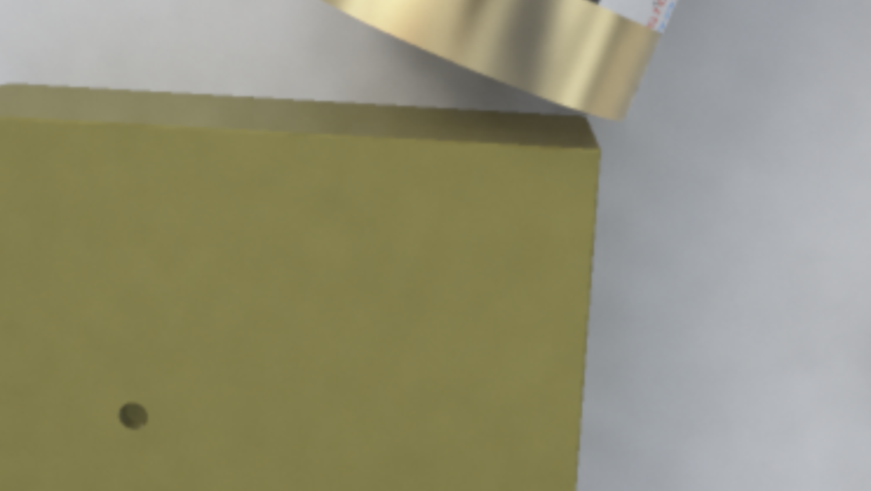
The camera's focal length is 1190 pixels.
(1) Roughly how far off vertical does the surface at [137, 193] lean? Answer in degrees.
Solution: 90 deg
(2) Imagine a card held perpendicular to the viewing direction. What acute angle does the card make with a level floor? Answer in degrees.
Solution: 13 deg
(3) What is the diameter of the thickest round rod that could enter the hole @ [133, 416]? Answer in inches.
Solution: 0.2 inches
